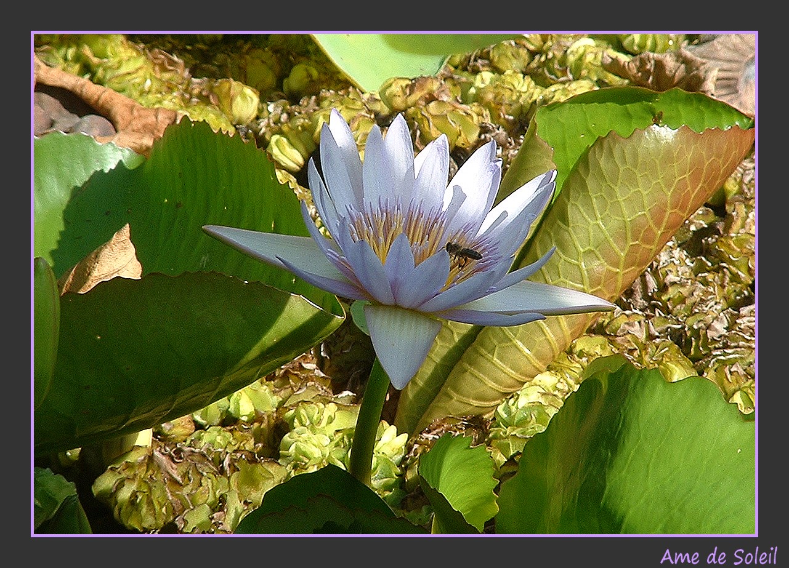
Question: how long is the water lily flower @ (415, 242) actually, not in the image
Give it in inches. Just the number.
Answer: 4.8

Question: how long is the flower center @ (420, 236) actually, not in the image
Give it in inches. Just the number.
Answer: 1.8

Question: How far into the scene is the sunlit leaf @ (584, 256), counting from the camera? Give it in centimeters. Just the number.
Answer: 42.0

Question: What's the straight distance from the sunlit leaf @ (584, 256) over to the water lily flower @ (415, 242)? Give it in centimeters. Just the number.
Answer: 10.1

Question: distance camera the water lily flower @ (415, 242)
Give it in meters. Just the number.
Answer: 0.342

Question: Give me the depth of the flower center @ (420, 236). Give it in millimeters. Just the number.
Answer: 342

